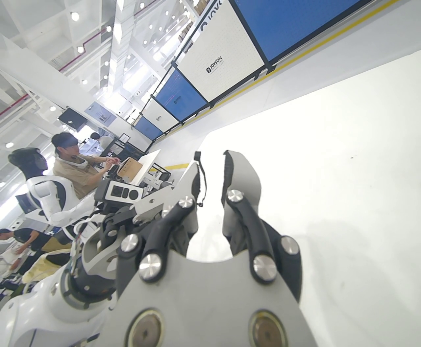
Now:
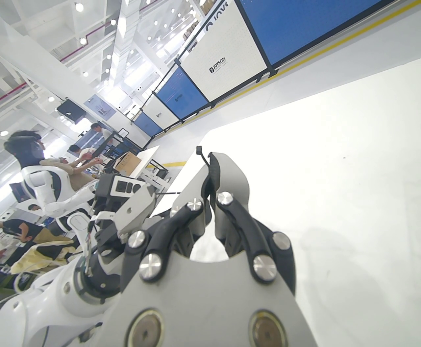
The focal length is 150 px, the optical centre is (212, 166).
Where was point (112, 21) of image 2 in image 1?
[108, 27]
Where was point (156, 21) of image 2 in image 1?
[151, 25]
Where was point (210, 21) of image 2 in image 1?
[205, 20]
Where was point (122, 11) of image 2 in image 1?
[117, 17]
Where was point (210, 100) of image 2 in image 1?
[208, 100]
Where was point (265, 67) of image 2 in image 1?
[262, 63]
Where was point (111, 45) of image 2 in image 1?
[107, 51]
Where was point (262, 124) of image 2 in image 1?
[262, 124]
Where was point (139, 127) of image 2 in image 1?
[140, 131]
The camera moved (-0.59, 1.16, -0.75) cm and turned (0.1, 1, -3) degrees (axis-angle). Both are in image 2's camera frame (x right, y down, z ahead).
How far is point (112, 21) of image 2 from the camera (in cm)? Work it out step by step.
In image 1: (108, 27)
Lens distortion: too large to triangulate
Depth: about 383.4 cm
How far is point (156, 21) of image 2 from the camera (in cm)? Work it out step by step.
In image 1: (151, 25)
Lens distortion: small
With the camera's turn undone = (151, 25) rotated by (-0.1, -1, 3) degrees = (156, 21)
Shift in x = 156 - 156 = 0 px, too small to triangulate
Depth: about 416.5 cm
